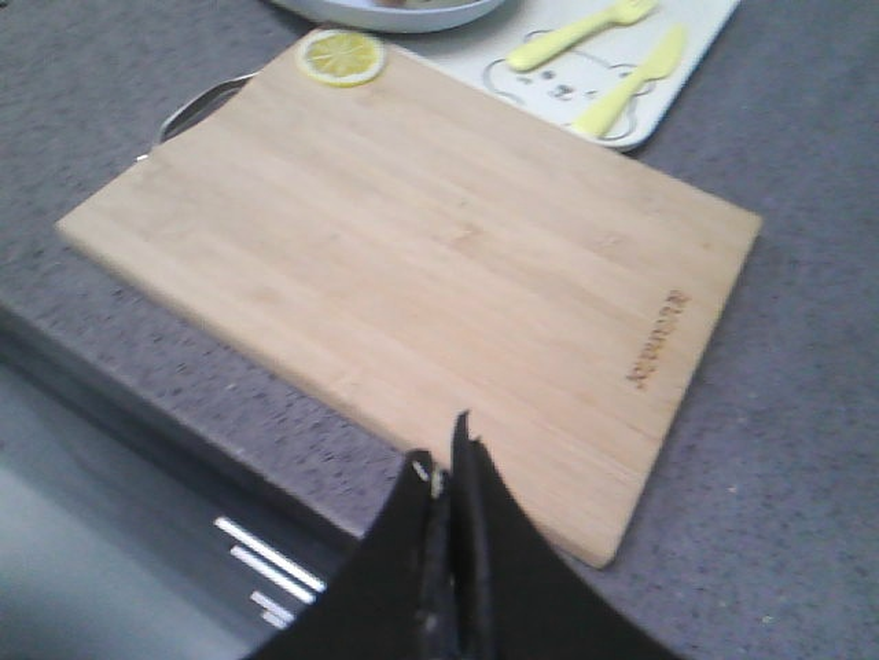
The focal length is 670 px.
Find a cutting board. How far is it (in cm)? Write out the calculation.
Location: (411, 261)
Edge pixels: (151, 151), (683, 394)
Size in the image = sqrt((683 - 151)^2 + (394 - 151)^2) = 585 px
Actual size: about 32.5 cm
Distance = focal length * actual size / size in the image = 670 * 32.5 / 585 = 37.2 cm
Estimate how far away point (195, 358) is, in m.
0.342
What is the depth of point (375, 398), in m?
0.322
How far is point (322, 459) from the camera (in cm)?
31.9
